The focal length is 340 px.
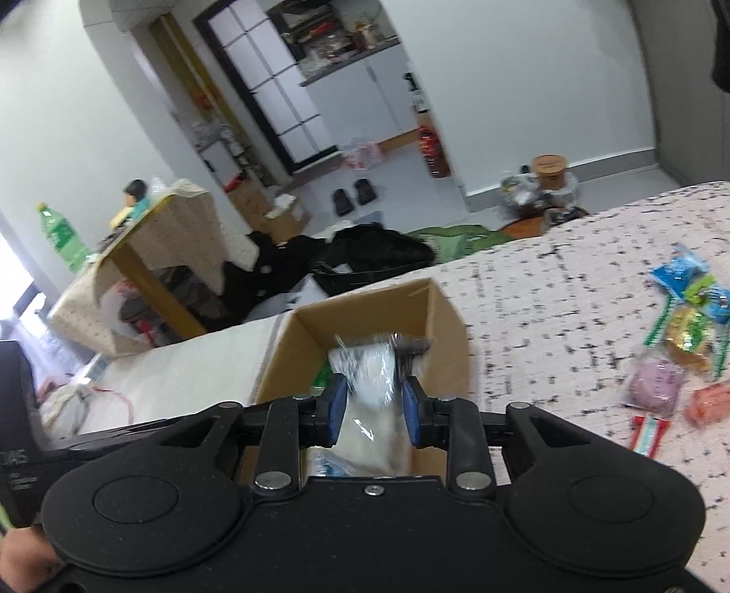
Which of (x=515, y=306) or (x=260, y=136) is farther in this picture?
(x=260, y=136)

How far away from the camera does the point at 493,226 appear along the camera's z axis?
3.978 ft

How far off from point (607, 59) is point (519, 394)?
133.5 centimetres

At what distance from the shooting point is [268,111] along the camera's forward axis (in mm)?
2650

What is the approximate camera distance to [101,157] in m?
1.178

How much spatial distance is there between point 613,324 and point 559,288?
0.250 feet

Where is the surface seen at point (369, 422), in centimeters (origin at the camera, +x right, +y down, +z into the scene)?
(-0.2, 4.8, 12.9)

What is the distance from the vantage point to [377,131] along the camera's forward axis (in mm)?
2271

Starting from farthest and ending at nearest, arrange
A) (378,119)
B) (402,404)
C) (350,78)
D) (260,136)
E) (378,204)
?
(260,136)
(378,119)
(350,78)
(378,204)
(402,404)

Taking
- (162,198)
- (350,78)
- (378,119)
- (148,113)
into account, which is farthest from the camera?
(378,119)

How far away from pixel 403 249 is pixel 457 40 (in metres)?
0.787

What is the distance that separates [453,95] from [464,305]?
1029 mm

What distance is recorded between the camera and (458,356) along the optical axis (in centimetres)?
27.3

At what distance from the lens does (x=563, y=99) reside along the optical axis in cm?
96.9

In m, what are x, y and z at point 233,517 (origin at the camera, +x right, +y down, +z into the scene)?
(-0.023, 0.035, 0.044)

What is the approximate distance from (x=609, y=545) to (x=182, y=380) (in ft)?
2.125

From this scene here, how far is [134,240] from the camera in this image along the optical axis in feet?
3.349

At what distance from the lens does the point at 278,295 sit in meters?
1.334

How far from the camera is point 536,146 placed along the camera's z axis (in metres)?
1.131

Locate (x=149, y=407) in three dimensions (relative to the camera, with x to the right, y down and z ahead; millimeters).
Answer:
(-438, 208, 533)

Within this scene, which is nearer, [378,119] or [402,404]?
[402,404]

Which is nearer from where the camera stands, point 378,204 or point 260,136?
point 378,204

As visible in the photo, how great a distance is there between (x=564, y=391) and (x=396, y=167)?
6.585ft
